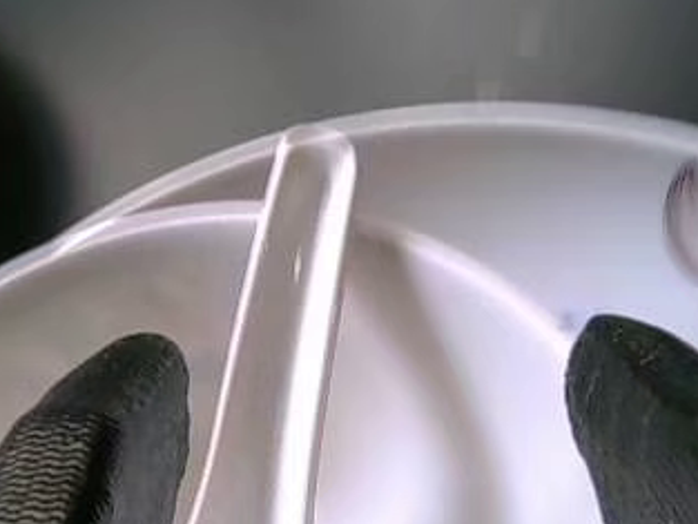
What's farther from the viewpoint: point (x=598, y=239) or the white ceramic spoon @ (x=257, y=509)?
point (x=598, y=239)

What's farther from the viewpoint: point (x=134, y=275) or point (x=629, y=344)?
point (x=134, y=275)

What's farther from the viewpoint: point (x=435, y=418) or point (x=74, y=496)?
point (x=435, y=418)

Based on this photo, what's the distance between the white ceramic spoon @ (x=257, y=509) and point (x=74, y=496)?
2.6 inches

